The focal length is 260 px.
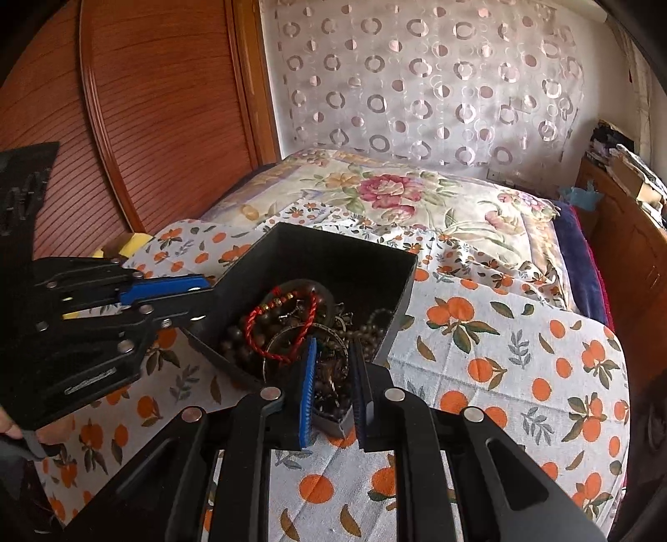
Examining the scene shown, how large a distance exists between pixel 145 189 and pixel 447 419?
3.277 feet

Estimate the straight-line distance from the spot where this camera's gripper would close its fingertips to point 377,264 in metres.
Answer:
0.088

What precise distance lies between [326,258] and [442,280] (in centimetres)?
11.4

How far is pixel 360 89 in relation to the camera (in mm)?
1495

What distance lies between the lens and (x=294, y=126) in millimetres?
1904

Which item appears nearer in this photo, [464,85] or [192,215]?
[192,215]

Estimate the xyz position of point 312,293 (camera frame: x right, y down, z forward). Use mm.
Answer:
(-16, 9, 197)

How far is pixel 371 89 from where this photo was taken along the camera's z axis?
146.3cm

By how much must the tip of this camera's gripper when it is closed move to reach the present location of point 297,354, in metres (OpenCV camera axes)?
(-0.024, 0.012, 0.035)

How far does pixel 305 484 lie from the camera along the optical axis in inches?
4.87

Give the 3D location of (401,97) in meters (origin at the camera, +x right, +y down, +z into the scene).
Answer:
(0.488, -1.295, 1.430)

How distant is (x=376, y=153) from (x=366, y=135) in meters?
0.163

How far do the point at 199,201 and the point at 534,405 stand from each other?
1.160 meters

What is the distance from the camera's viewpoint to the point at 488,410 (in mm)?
141

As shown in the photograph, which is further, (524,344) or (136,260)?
(136,260)

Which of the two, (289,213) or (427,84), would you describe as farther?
(427,84)

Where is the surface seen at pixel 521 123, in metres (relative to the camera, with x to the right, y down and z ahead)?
(1.294, -1.075, 1.138)

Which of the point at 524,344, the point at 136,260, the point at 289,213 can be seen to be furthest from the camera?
the point at 289,213

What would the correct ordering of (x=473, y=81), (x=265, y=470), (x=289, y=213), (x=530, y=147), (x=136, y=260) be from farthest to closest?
(x=530, y=147) > (x=473, y=81) > (x=289, y=213) > (x=136, y=260) > (x=265, y=470)

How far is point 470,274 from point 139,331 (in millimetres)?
624

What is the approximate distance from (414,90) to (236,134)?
4.086 feet

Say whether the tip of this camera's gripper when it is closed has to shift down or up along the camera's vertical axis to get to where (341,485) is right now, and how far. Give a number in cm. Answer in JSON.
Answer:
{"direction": "down", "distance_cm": 9.1}

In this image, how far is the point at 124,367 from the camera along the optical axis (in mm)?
76

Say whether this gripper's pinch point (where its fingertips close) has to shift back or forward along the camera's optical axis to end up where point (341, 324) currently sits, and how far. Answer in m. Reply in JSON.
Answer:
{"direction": "forward", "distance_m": 0.064}

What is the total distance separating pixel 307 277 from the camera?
237 mm

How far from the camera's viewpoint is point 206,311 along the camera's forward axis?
14.2 cm

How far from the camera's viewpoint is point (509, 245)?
66.6 centimetres
